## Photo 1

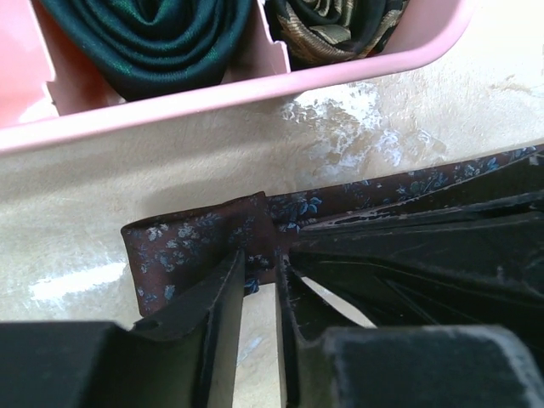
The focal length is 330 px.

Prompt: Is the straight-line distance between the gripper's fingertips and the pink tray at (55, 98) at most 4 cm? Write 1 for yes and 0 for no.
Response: 0

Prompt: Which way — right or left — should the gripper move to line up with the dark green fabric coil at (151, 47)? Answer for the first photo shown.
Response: Left.

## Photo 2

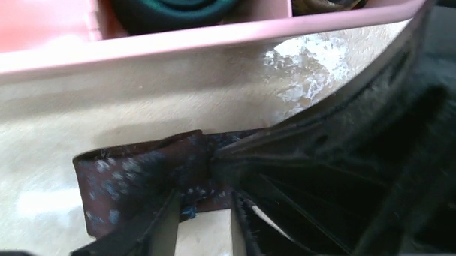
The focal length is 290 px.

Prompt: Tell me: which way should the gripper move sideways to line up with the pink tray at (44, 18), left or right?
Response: Left.

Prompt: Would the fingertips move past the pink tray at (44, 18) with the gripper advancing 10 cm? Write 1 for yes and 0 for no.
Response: 1

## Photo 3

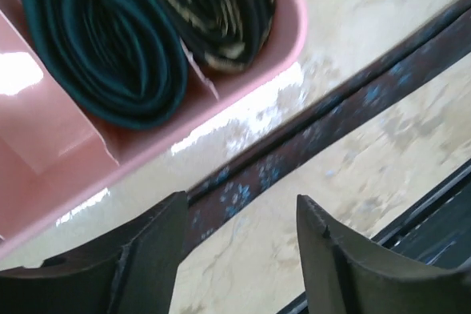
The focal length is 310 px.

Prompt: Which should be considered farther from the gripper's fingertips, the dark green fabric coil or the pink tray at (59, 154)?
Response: The pink tray.

